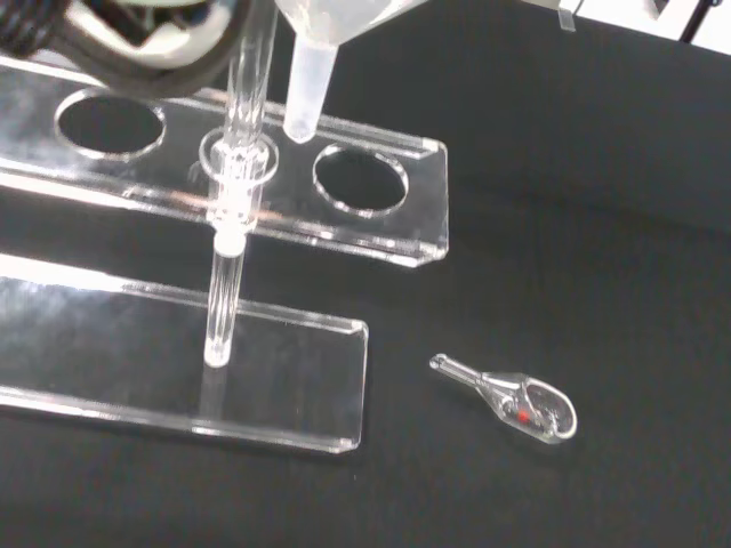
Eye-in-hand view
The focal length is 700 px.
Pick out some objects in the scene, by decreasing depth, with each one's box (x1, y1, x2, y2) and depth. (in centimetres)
- clear acrylic rack: [0, 0, 448, 453]; 44.8 cm
- clear glass tube: [204, 0, 278, 368]; 31.6 cm

